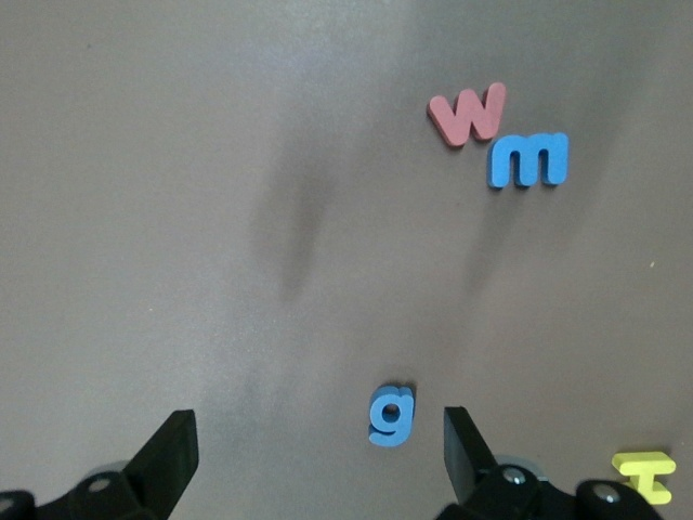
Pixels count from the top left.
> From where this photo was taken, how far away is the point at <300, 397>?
23.5 cm.
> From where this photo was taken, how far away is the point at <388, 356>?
23.0 cm.
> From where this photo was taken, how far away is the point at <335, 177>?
20.9 cm.
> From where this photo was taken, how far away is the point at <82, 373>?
23.1 cm.
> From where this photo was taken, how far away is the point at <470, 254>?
21.8 cm.
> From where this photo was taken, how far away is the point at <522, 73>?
19.8 cm.
